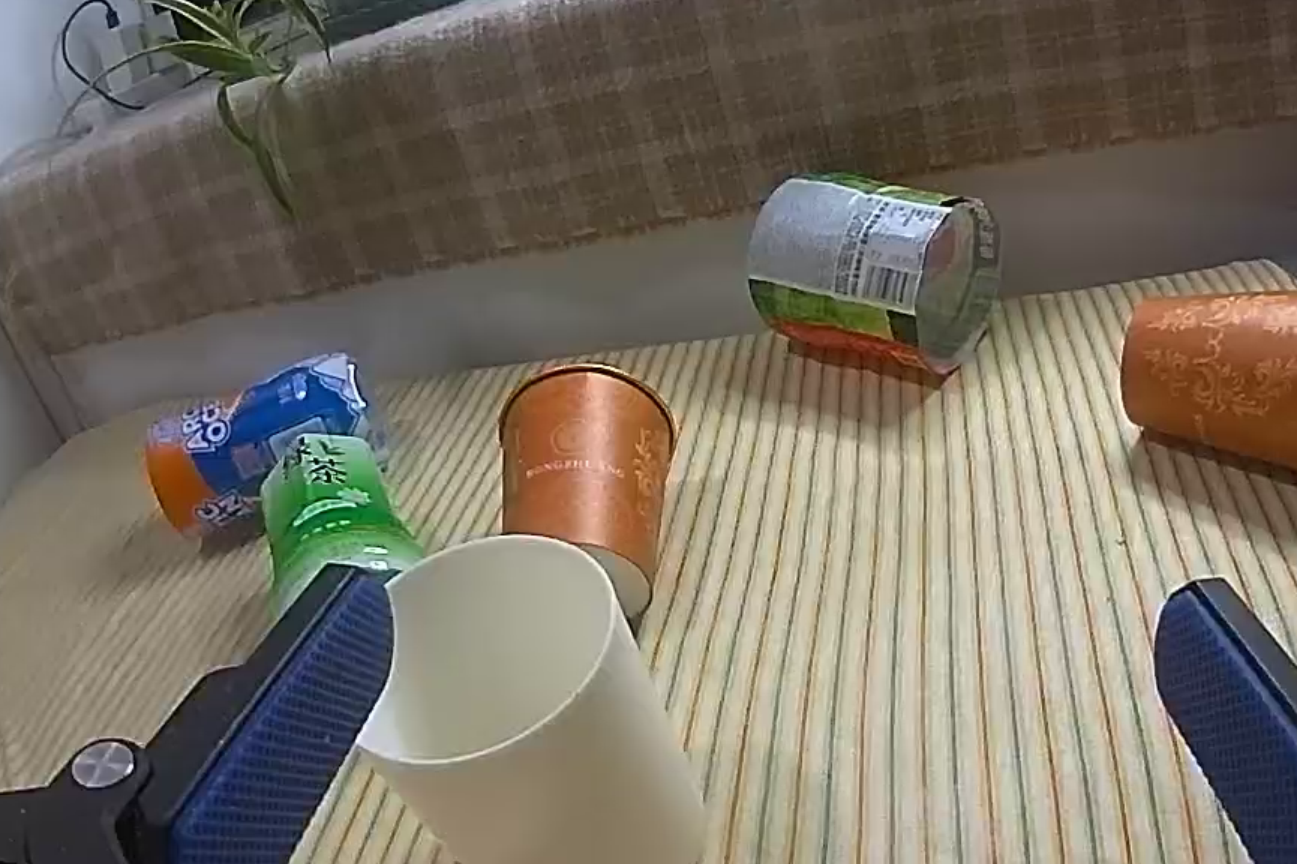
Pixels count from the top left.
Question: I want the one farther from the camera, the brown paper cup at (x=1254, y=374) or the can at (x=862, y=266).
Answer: The can, I'd say.

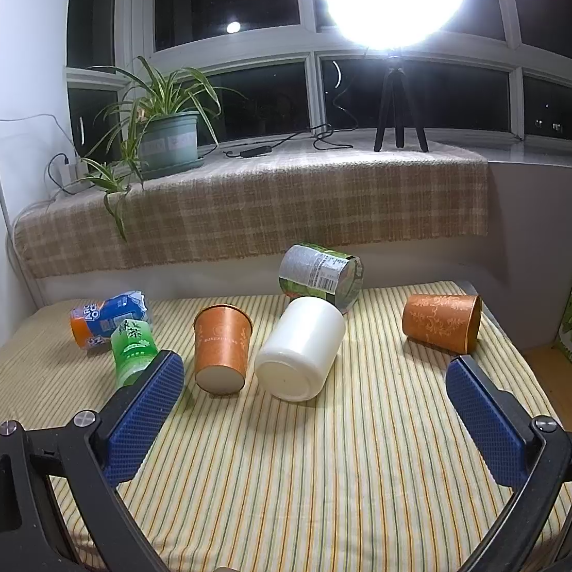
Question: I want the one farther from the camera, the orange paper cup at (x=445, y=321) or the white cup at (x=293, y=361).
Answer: The orange paper cup, I'd say.

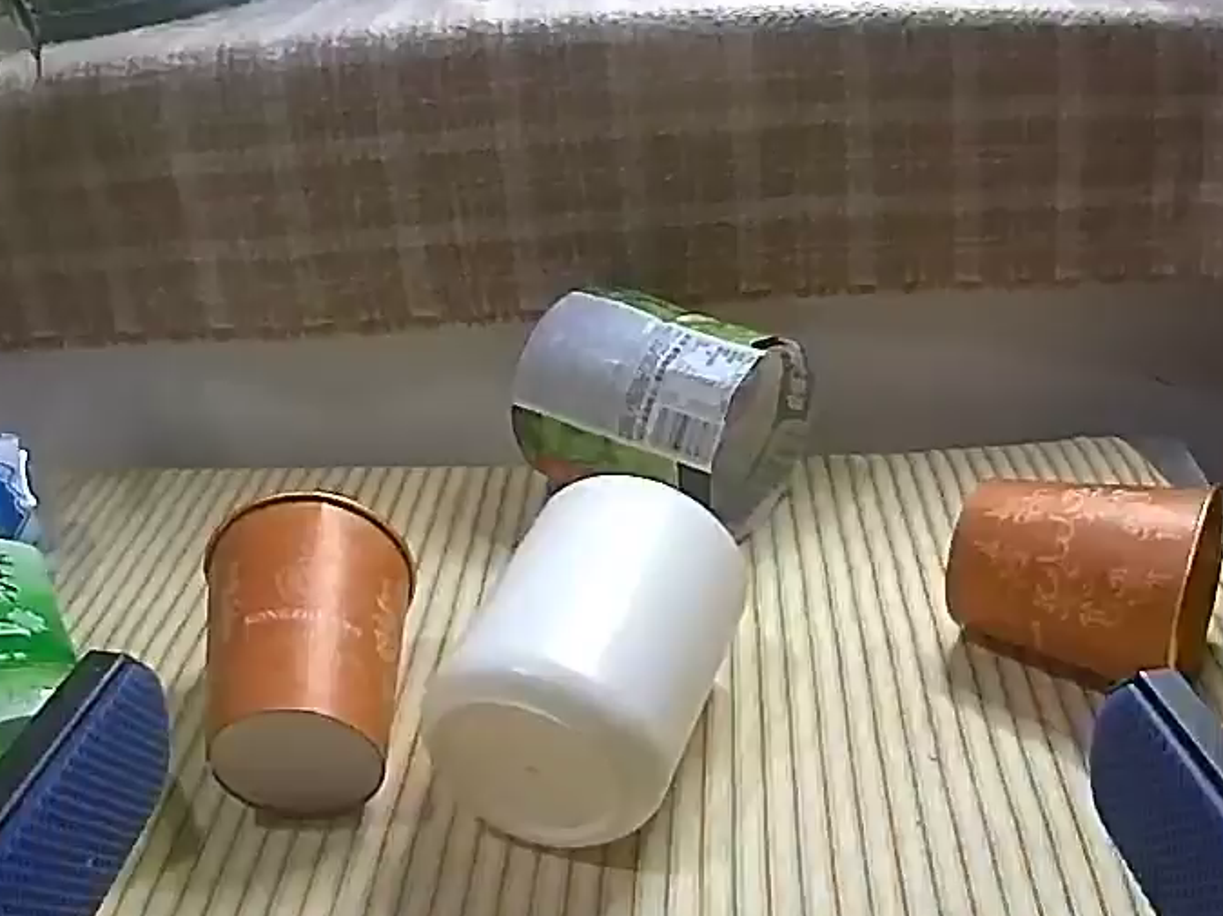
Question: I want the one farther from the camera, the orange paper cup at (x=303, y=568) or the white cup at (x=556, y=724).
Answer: The orange paper cup, I'd say.

